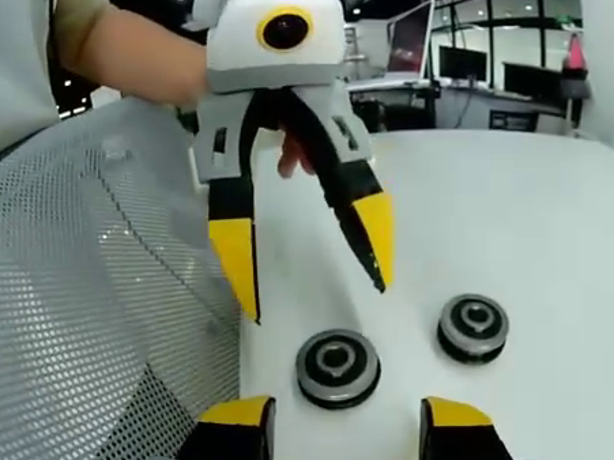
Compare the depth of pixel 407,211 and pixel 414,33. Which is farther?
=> pixel 414,33
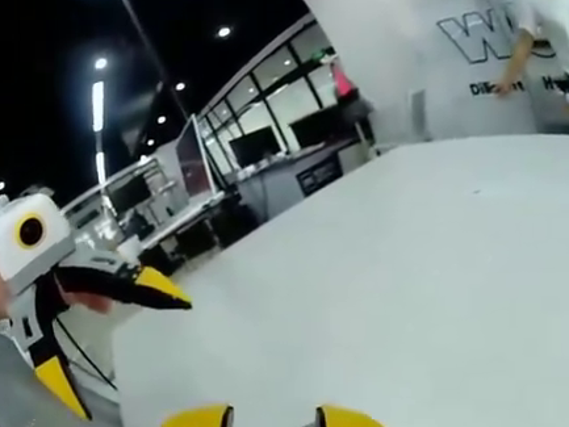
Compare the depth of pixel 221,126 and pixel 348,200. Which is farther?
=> pixel 221,126
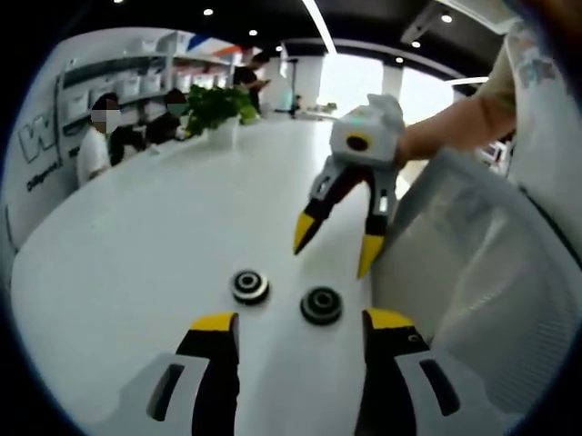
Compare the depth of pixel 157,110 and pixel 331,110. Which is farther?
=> pixel 331,110
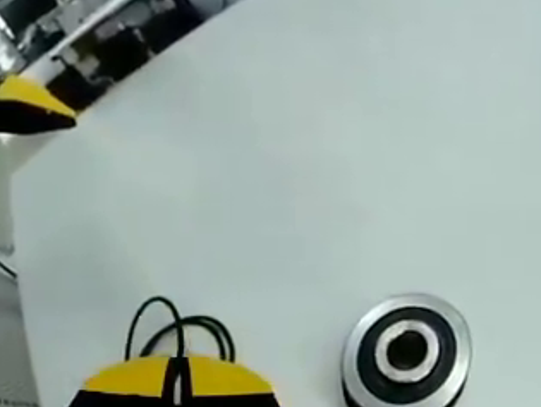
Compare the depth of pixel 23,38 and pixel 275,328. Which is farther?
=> pixel 23,38
